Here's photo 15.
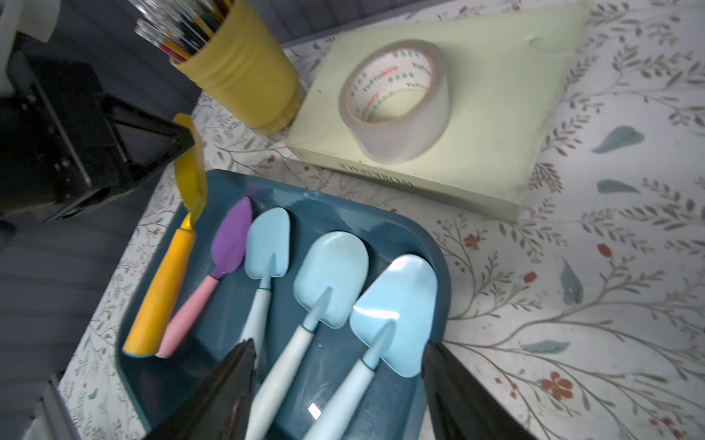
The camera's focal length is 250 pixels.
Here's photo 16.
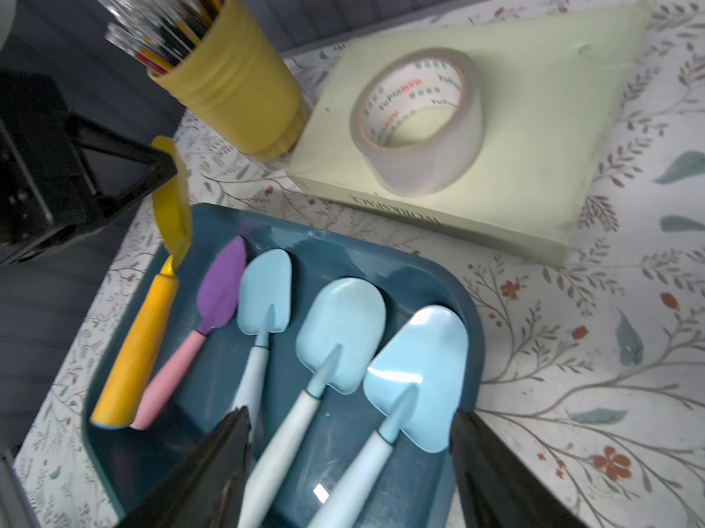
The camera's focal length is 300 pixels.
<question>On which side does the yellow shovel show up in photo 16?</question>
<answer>Left</answer>
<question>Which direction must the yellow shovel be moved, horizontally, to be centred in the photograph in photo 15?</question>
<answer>Right</answer>
